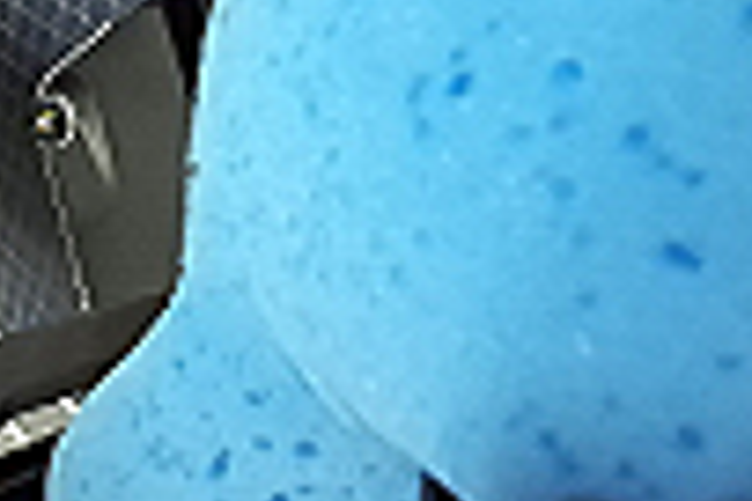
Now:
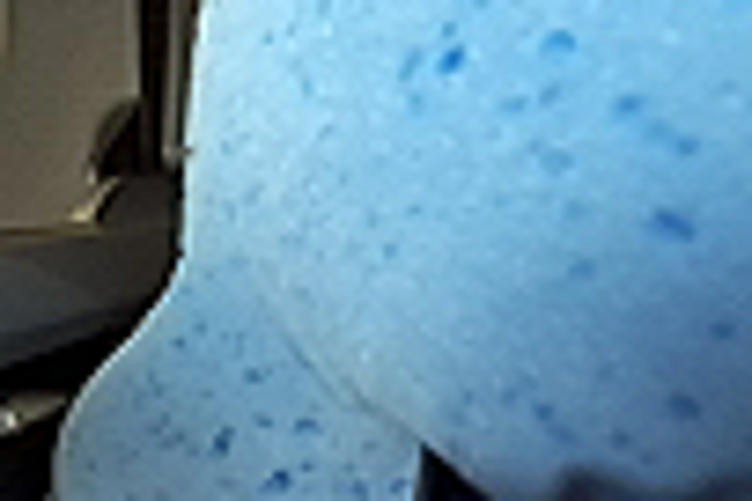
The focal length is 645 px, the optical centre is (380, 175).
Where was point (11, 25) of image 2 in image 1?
[114, 147]
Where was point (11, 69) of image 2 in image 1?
[124, 181]
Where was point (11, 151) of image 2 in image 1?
[141, 244]
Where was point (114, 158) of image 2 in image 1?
hidden
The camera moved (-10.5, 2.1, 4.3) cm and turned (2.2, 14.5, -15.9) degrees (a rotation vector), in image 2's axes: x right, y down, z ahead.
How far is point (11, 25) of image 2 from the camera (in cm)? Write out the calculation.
Match in image 1: (114, 147)
Lens distortion: small
With the camera's turn undone = (114, 147) rotated by (-2.2, -14.5, 15.9) degrees = (-82, 62)
Parallax in x = -82 − 11 = -93 px
Pixels from centre = -82 − 380 = -462 px
Depth = (focal length × move right − pixels from centre × move ahead) ÷ parallax = (645 × (-10.5) − (-462) × 4.3) ÷ (-93) = (-6772.5 − (-1986.6)) ÷ (-93) = -4785.9 ÷ (-93) = 51.5 cm
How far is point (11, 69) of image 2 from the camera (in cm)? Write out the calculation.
Match in image 1: (124, 181)
Lens distortion: small
With the camera's turn undone = (124, 181) rotated by (-2.2, -14.5, 15.9) degrees = (-82, 103)
Parallax in x = -82 − 11 = -93 px
Pixels from centre = -82 − 380 = -462 px
Depth = (focal length × move right − pixels from centre × move ahead) ÷ parallax = (645 × (-10.5) − (-462) × 4.3) ÷ (-93) = (-6772.5 − (-1986.6)) ÷ (-93) = -4785.9 ÷ (-93) = 51.5 cm
